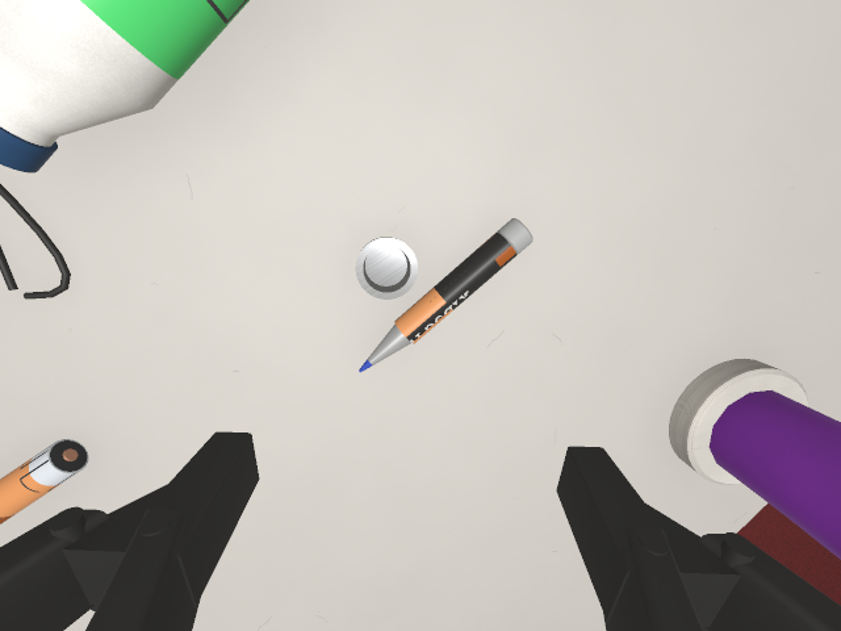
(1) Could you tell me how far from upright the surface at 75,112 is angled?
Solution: 22 degrees
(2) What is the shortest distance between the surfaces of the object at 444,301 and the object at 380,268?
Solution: 0.4 in
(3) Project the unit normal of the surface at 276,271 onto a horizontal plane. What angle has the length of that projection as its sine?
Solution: 0 degrees
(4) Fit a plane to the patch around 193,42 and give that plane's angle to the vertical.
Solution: 3 degrees
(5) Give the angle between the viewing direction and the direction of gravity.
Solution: 17 degrees
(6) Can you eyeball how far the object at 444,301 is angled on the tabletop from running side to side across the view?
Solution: 41 degrees
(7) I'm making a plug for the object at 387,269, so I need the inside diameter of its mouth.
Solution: 1.0 in
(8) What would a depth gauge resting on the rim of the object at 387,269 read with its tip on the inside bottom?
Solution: 0.5 in
